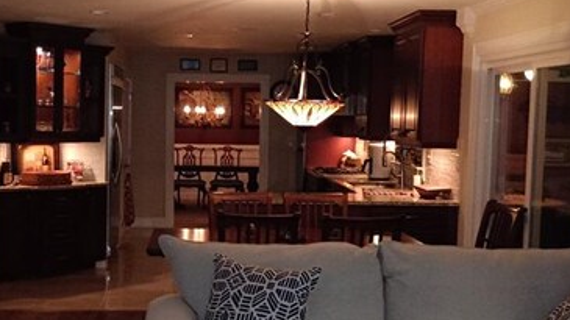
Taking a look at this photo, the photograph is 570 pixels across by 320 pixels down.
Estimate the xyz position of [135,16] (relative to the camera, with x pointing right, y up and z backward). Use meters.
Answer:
(-1.25, 1.20, -6.54)

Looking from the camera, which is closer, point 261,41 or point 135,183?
point 261,41

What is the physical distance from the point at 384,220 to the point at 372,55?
3804 millimetres

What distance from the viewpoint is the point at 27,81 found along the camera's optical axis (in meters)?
6.96

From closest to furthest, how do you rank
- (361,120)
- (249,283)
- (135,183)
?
(249,283)
(361,120)
(135,183)

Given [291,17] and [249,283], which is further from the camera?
[291,17]

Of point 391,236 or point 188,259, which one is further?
point 391,236

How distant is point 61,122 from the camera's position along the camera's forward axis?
727 centimetres

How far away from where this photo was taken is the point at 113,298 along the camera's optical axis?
21.1ft

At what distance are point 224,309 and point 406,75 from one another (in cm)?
392

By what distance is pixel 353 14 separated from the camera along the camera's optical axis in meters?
6.44

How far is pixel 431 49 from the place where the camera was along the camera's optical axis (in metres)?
6.33

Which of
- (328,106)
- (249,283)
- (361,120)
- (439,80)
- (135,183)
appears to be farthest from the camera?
(135,183)

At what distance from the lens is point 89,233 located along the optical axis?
745 centimetres

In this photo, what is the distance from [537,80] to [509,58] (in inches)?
12.3

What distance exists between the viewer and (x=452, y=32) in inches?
249

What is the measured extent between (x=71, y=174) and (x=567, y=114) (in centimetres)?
445

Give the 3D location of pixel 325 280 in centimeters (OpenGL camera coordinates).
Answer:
(18, -54, -359)

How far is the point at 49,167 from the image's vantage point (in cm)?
749

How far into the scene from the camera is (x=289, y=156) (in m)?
10.8

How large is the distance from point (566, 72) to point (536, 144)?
524 millimetres

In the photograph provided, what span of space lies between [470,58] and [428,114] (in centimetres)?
55

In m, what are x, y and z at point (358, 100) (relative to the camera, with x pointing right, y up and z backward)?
(0.77, 0.63, -8.50)
